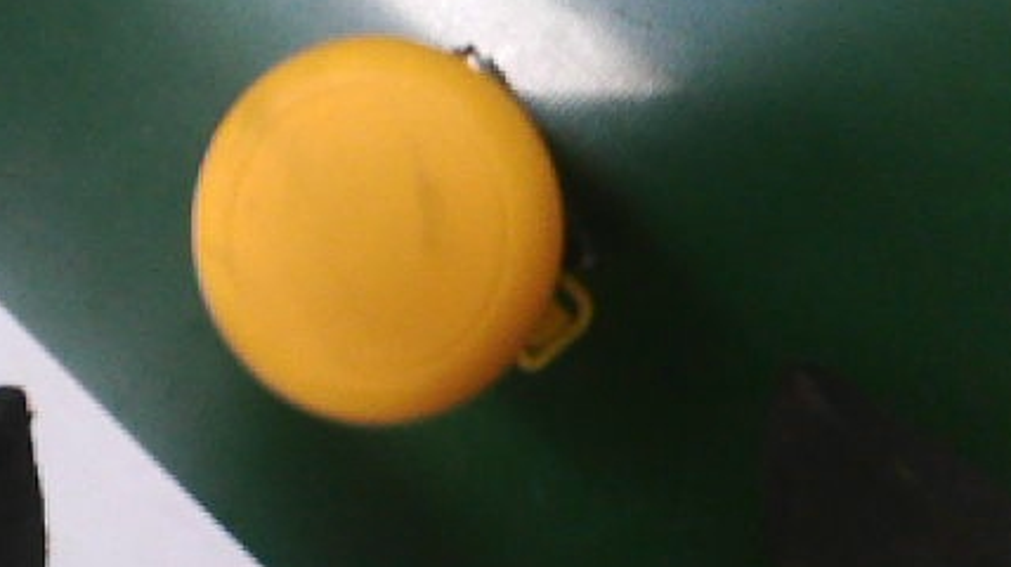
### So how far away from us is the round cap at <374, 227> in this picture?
about 127 millimetres

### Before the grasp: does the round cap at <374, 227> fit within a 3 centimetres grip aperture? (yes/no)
no

